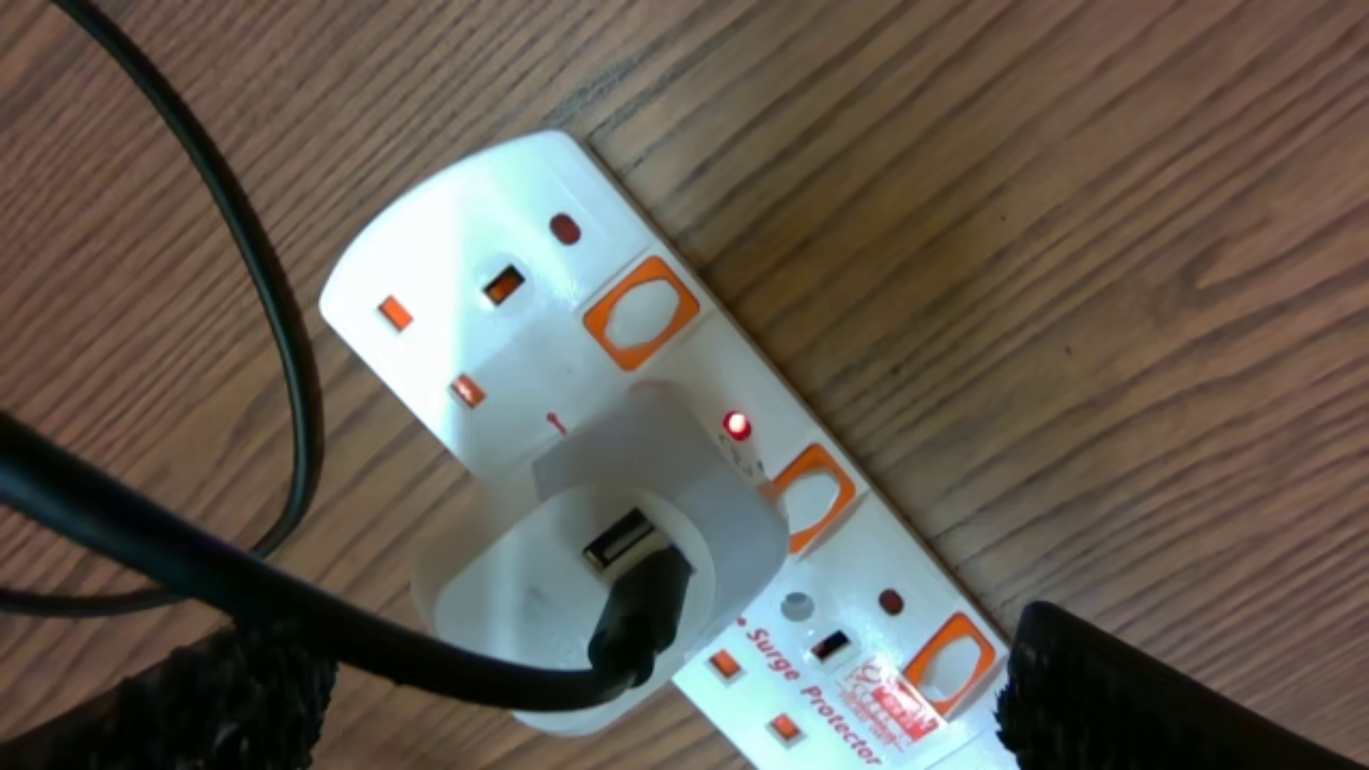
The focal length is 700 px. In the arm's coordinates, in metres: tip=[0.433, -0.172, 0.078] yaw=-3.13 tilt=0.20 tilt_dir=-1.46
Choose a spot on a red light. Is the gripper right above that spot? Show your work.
Red light: at (734, 424)
Spot straight below the gripper: (678, 592)
Offset right in the image: about 0.010 m
Offset up in the image: about 0.013 m
Image right, in the arm's axes = (cos(yaw), sin(yaw)) = (cos(-3.13), sin(-3.13)) = (-1.000, -0.012)
Image up, in the arm's axes = (-sin(yaw), cos(yaw)) = (0.012, -1.000)
Move = offset right * image right + offset up * image up = 0.010 * (-1.000, -0.012) + 0.013 * (0.012, -1.000) = (-0.010, -0.013) m
Target = tip + move = (0.433, -0.172) + (-0.010, -0.013) = (0.423, -0.185) m
Distance to move = sqrt((-0.010)^2 + (-0.013)^2) = 0.016 m
Lined up (within 0.02 m)? 0.016 < 0.02, so yes
